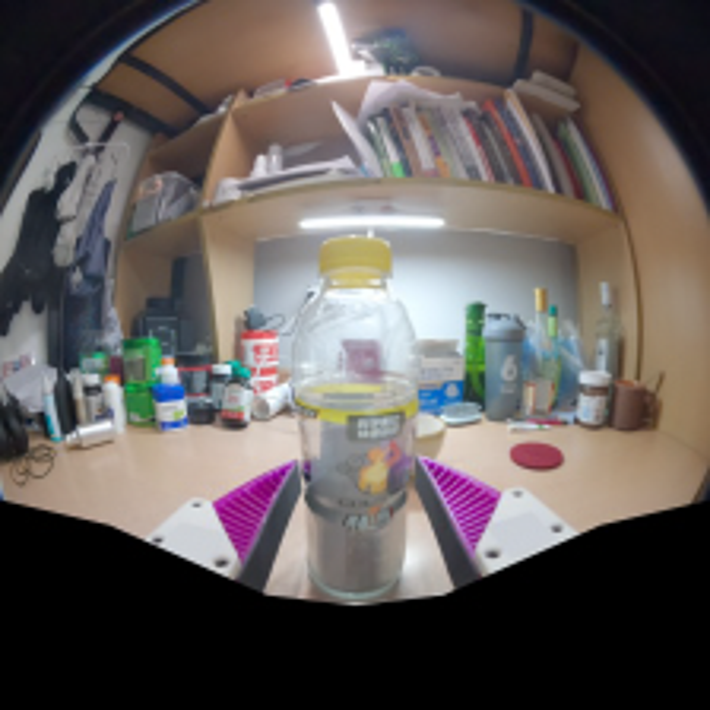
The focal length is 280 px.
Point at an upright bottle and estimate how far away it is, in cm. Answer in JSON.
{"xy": [353, 407], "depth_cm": 12.6}
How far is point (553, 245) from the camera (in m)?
0.713
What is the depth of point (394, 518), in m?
0.141
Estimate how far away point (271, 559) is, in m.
0.081
